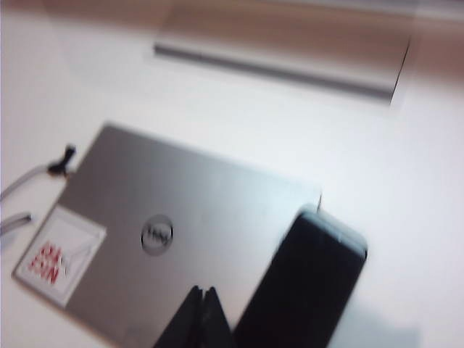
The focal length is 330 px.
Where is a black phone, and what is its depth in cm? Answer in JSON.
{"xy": [295, 307], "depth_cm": 31.3}
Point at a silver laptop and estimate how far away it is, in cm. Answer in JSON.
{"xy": [155, 219], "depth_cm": 39.4}
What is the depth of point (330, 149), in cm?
40.0
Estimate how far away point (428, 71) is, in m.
0.408
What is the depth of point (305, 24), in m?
0.485
